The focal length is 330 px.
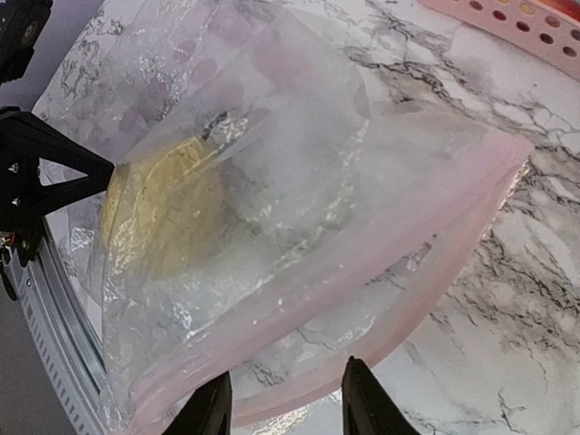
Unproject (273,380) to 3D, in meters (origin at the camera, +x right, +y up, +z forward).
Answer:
(-0.009, -0.096, 0.179)

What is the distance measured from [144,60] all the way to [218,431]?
0.32 meters

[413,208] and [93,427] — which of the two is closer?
[413,208]

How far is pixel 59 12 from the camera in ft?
1.22

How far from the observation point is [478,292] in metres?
0.14

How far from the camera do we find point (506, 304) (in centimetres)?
13.7

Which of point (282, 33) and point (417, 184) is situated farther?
point (282, 33)

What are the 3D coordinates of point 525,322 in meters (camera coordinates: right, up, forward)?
(0.118, -0.053, 0.131)

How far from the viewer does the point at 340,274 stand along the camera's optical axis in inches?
6.88

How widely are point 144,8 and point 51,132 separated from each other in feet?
0.81

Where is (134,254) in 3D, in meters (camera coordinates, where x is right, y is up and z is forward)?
(-0.089, -0.022, 0.175)

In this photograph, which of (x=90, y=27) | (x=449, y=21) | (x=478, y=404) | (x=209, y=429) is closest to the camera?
(x=209, y=429)

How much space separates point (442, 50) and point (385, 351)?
176 millimetres

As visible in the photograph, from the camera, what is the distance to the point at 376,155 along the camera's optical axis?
0.586 ft

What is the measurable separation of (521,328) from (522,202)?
63 mm

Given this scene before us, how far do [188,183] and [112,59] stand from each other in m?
0.26

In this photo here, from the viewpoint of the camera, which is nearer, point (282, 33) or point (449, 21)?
point (449, 21)

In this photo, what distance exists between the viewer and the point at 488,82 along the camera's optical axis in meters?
0.15

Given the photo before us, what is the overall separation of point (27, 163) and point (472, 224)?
256 mm

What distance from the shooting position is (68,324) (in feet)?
0.88

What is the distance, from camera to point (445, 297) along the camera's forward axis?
0.15 m

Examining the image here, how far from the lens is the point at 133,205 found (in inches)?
6.51

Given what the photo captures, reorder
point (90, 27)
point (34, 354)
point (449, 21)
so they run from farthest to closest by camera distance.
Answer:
point (90, 27) → point (34, 354) → point (449, 21)
